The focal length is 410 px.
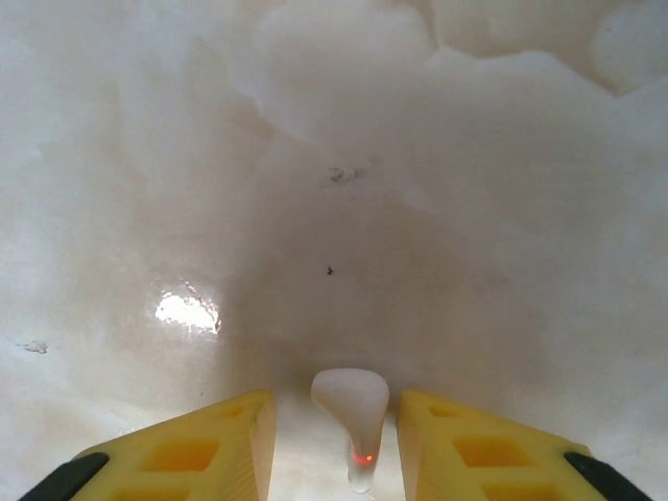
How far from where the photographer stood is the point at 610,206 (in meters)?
0.08

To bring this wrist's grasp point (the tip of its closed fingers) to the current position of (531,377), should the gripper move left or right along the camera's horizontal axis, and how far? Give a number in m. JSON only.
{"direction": "right", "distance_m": 0.043}

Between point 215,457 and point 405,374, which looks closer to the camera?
point 215,457

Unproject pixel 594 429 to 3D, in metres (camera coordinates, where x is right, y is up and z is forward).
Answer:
(0.059, -0.040, 0.092)

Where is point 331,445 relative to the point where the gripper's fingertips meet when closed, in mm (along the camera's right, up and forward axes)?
(-1, -10, 5)

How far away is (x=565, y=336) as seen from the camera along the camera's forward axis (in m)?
0.09

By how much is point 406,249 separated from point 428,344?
2.2cm

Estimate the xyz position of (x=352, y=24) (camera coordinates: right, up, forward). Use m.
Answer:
(0.003, 0.042, 0.074)

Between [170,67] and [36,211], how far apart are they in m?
0.04

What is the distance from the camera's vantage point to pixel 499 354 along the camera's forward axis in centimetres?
8.9

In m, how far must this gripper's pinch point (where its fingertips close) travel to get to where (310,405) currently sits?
0.007

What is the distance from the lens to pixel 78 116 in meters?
0.08

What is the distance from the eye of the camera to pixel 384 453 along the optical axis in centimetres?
9.8

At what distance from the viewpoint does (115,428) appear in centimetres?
10.1

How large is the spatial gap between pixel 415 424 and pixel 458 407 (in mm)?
10

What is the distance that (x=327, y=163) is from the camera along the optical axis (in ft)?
0.27

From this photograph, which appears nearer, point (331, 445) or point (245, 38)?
point (245, 38)

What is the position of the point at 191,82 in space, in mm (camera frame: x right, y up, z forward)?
(-27, 33, 78)

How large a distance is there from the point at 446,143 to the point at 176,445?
0.07 metres

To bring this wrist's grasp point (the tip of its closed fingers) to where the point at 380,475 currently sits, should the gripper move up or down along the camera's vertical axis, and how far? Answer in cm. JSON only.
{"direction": "down", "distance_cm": 1.8}

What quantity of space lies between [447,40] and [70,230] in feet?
0.28

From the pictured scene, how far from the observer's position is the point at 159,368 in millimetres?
96

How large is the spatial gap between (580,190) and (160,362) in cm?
9.7

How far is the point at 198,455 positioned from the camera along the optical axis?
7.2 centimetres
